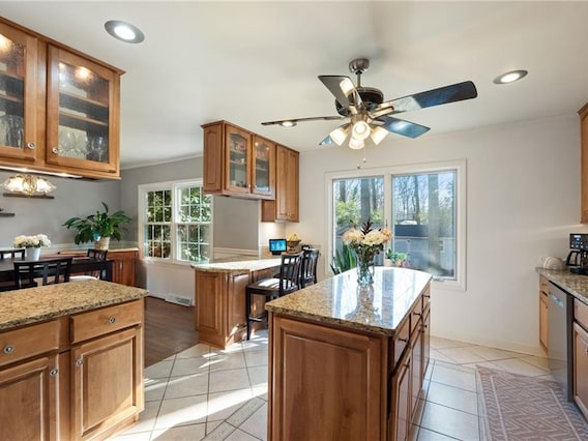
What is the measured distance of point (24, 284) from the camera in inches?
104

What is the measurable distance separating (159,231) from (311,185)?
303 cm

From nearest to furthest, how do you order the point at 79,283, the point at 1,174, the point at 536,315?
the point at 79,283, the point at 536,315, the point at 1,174

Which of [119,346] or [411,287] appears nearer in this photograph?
[119,346]

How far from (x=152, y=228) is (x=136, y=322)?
404 cm

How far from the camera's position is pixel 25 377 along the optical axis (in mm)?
1361

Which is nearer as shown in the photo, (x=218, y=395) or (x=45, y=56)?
(x=45, y=56)

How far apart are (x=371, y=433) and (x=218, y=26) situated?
2.19 metres

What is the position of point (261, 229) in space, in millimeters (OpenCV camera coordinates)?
(-483, 127, 4241)

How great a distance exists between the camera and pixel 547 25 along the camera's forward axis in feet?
5.40

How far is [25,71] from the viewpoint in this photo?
158cm

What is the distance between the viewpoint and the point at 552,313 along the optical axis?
260cm

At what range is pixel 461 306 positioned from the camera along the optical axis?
11.6 ft

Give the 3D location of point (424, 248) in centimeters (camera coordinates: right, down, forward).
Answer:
(168, 37, 384)

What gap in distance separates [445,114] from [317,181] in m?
1.91

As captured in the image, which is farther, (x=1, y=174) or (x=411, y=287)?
(x=1, y=174)

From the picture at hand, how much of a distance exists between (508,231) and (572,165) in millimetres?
845

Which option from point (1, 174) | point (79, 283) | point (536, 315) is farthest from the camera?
point (1, 174)

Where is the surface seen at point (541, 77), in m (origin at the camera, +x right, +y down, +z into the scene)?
(1.82, -1.06, 2.23)

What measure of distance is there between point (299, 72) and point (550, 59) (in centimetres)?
164

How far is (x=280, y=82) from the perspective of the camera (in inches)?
88.6

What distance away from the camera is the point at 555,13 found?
156 cm

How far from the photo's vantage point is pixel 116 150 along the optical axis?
6.73 ft
